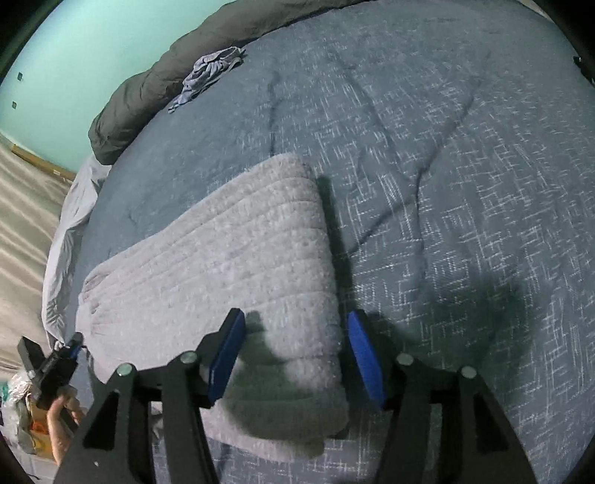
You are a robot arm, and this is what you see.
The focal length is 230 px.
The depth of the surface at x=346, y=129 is 20 centimeters.
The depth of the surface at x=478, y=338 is 9 centimeters.
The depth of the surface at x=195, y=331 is 15 centimeters.
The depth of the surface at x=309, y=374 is 10 centimeters.
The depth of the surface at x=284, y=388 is 10 centimeters.
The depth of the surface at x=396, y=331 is 12 centimeters.
